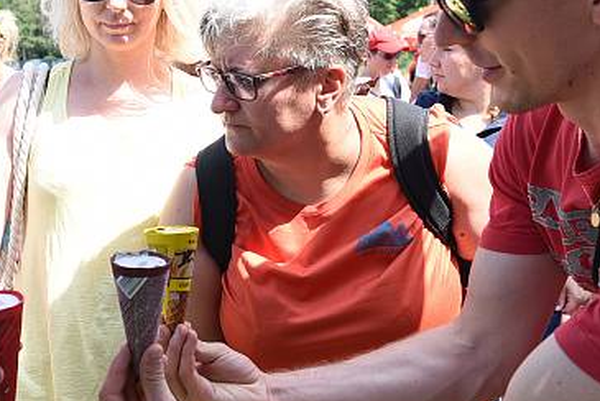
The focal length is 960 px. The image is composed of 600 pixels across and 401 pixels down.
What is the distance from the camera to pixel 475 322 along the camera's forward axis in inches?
113

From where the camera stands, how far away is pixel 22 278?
3565 mm

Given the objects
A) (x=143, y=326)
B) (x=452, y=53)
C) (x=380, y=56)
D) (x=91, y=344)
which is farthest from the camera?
(x=380, y=56)

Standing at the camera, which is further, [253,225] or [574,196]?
[253,225]

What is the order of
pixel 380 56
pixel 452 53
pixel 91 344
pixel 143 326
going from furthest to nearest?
pixel 380 56 > pixel 452 53 > pixel 91 344 > pixel 143 326

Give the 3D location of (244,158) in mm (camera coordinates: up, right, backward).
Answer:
(143, -192, -3296)

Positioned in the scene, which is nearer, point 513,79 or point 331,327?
point 513,79

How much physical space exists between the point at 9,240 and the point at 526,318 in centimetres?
190

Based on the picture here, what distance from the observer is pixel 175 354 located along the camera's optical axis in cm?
256

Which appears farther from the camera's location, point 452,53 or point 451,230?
point 452,53

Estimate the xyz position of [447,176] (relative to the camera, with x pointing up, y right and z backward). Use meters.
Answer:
(0.08, 0.47, -3.16)

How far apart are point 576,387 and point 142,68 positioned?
90.4 inches

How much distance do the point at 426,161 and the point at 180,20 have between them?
1263 millimetres

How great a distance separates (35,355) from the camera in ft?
11.5

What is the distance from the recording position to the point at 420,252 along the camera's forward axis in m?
3.11

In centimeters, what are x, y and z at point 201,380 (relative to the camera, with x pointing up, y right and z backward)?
(-49, -27, -265)

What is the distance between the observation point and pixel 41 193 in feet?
11.4

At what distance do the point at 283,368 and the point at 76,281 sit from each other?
2.72ft

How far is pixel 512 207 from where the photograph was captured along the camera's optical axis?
277 cm

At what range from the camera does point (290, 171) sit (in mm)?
3211

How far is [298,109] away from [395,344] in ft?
2.60

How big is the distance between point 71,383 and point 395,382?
1219 mm

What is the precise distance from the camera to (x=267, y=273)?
10.1 ft
